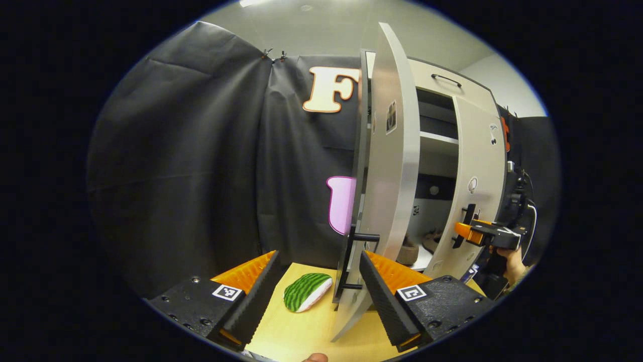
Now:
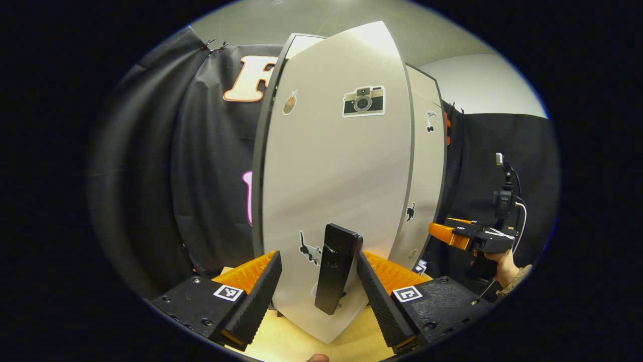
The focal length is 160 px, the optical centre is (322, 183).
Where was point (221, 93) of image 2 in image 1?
[299, 103]
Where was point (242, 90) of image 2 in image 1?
[320, 101]
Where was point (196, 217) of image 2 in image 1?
[277, 216]
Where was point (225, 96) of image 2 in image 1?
[304, 107]
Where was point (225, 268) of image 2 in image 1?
[295, 263]
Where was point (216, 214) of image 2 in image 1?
[299, 214]
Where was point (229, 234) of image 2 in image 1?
[308, 232]
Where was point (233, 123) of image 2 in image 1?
[316, 133]
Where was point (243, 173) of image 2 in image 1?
[328, 178]
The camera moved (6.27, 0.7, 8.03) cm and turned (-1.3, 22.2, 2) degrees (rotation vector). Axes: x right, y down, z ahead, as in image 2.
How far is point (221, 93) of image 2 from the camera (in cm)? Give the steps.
Match in image 1: (299, 103)
Lens distortion: too large to triangulate
Estimated depth ≈ 45.0 cm
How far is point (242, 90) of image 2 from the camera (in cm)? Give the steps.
Match in image 1: (320, 101)
Lens distortion: too large to triangulate
Estimated depth ≈ 47.3 cm
